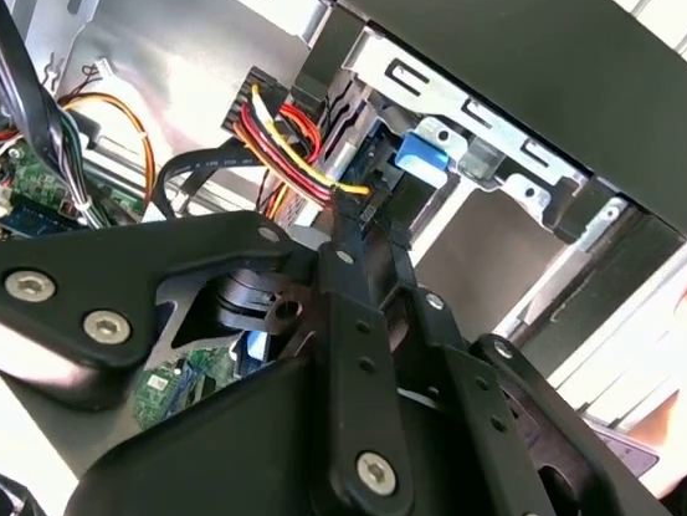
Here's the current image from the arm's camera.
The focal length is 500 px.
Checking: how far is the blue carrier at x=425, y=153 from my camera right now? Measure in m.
approximately 0.157 metres

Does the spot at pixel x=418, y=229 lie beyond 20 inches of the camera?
no

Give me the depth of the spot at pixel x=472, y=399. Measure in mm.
approximately 88 millimetres

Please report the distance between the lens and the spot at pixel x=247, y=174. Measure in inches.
approximately 12.3 inches

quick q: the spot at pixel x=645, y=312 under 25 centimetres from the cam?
no

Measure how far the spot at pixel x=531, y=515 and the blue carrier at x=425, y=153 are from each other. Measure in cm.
approximately 11.2 centimetres

